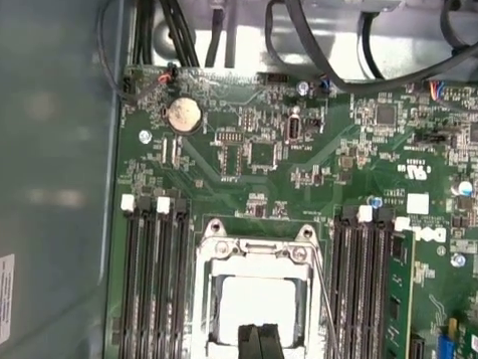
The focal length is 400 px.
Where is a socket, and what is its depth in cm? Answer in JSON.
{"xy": [214, 258], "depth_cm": 23.6}
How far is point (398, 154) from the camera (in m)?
0.24
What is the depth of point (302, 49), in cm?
26.0
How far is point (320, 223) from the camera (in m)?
0.24
